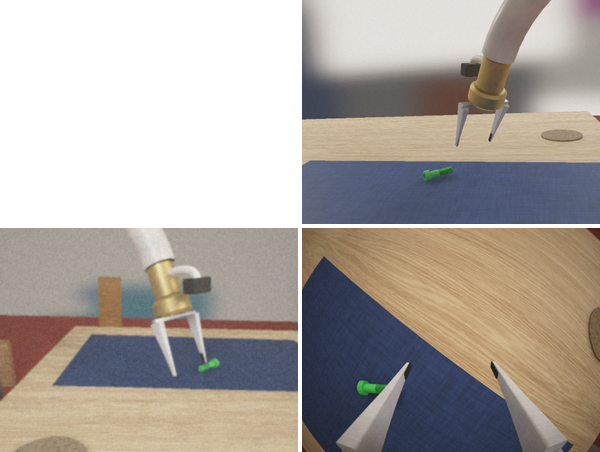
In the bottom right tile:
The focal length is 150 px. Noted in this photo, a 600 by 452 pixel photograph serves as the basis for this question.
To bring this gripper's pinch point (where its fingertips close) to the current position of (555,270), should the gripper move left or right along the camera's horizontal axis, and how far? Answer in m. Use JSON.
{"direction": "right", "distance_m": 0.163}

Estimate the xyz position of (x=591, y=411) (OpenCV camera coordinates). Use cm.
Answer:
(23.0, 11.6, 14.2)

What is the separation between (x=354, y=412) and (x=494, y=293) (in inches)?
10.02

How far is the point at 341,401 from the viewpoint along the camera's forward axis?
0.170 meters

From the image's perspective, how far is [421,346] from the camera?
172 mm

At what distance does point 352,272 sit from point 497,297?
0.233 metres

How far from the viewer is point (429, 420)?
0.526 ft

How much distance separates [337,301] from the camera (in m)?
0.190

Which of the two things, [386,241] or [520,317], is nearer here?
[520,317]

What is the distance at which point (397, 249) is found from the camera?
0.193 meters

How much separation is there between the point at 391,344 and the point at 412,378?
0.049m

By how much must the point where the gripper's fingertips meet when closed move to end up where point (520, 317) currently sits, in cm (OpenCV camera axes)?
(8.6, -5.0, 4.0)

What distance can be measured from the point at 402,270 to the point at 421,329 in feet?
0.304

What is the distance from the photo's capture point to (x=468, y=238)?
0.188 m

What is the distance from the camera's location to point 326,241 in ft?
0.726

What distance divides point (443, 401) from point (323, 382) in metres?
0.206

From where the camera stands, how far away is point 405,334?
17.5 centimetres

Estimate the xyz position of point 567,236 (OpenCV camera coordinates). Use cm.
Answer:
(23.7, -21.1, 18.1)

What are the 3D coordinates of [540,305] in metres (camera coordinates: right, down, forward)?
(0.119, -0.047, 0.169)

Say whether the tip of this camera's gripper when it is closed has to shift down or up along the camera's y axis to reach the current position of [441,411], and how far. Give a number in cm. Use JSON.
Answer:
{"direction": "down", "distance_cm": 6.2}

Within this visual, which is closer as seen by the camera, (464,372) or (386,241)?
(464,372)

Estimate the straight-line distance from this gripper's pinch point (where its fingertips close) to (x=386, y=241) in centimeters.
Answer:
23.2

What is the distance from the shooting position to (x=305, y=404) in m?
0.174

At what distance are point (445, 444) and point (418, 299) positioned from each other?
0.187 m
